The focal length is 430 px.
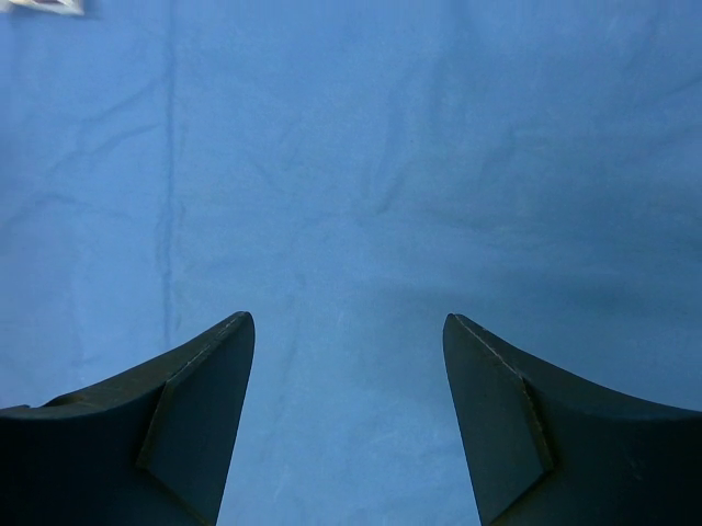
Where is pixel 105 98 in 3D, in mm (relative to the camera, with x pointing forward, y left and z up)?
(294, 167, 112)

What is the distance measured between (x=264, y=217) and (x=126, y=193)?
0.110 metres

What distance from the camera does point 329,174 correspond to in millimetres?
248

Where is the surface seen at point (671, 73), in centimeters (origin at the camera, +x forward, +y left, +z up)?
(18.9, -14.3, 8.3)

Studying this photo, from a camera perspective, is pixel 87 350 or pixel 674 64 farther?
pixel 87 350

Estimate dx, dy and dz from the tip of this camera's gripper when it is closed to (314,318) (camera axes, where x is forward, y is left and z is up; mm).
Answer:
(116, 18, -16)

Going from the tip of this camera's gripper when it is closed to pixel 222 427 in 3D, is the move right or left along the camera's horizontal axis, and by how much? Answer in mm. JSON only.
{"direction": "left", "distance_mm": 31}

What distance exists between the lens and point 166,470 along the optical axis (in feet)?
0.270

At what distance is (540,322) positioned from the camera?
0.222 m

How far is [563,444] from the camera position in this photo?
0.211ft

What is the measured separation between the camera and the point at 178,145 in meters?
0.279

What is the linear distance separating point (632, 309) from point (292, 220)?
0.186 meters

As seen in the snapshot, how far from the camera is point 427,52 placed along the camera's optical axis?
0.726 feet

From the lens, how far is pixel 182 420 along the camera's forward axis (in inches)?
3.53

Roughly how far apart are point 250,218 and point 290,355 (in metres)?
0.090

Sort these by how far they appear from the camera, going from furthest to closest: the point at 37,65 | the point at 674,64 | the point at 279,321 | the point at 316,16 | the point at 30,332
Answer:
the point at 30,332
the point at 37,65
the point at 279,321
the point at 316,16
the point at 674,64

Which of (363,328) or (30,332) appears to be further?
(30,332)

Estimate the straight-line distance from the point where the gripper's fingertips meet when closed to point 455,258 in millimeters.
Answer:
104

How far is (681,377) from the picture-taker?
20.4cm

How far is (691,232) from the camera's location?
0.640 ft

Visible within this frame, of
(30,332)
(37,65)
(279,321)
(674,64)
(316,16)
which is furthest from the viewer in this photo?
(30,332)

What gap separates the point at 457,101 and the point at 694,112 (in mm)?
103

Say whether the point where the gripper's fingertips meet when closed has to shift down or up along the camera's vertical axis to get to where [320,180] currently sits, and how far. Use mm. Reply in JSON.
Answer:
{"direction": "up", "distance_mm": 66}

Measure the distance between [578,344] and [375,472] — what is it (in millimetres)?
143

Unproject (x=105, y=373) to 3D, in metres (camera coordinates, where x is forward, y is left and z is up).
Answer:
(0.332, 0.188, -0.087)

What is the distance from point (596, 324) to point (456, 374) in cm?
12.2

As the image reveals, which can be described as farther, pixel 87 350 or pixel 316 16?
pixel 87 350
